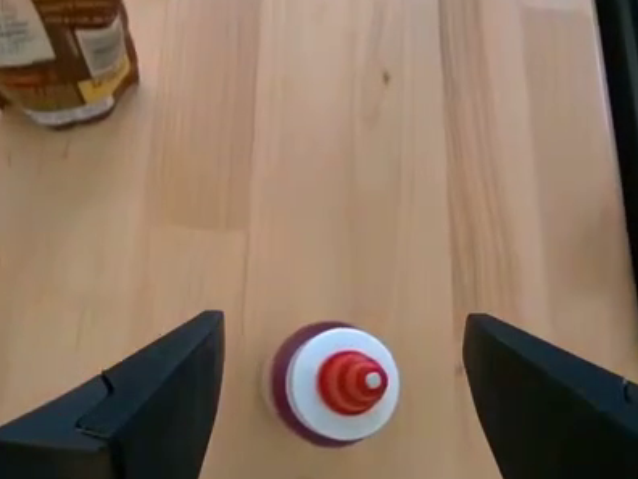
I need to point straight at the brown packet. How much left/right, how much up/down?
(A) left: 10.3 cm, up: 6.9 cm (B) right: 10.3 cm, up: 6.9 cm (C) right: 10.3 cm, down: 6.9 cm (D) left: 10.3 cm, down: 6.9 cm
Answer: A
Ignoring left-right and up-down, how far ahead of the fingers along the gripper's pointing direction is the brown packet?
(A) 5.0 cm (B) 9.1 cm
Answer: B
